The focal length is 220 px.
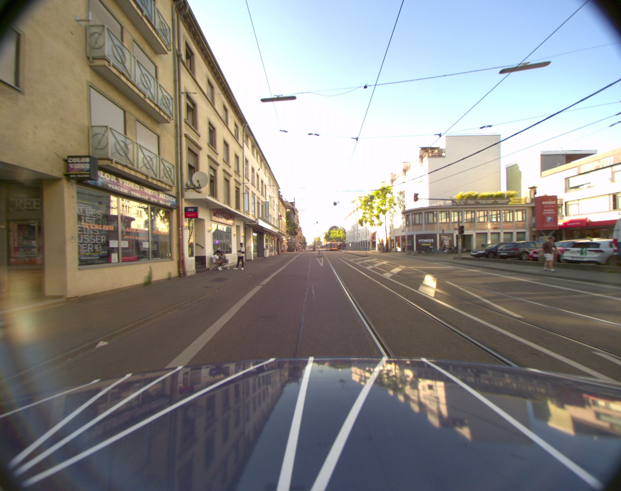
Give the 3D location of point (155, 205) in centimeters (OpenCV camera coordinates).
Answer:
(-617, -166, 860)

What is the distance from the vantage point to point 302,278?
444 inches

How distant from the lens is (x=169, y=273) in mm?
9658

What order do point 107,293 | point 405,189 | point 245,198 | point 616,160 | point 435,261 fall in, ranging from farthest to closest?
point 405,189
point 616,160
point 245,198
point 435,261
point 107,293

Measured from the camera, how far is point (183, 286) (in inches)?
352

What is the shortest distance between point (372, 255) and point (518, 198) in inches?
1017

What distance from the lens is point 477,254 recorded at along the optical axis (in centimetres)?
1634

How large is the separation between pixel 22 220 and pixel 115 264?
2215 mm

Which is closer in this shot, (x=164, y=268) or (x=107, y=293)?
(x=107, y=293)

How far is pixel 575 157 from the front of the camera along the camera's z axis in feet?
85.4

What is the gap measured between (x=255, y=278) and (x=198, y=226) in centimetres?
470

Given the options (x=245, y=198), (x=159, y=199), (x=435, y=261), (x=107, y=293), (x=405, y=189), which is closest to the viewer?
(x=107, y=293)

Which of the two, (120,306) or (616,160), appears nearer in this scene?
(120,306)

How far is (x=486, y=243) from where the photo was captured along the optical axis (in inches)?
742

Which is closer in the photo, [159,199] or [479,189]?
[159,199]

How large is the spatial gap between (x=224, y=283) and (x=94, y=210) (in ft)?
16.9

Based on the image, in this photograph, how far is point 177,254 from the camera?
10.2 m

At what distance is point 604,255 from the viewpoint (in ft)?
33.4

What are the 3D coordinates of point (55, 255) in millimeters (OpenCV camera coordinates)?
(-6496, 191, 5534)

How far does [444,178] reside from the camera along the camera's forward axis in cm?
3565

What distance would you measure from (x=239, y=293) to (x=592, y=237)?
1747 centimetres

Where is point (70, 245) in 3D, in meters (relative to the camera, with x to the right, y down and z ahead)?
(-6.28, -0.05, 5.68)

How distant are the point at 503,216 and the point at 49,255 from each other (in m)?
41.3
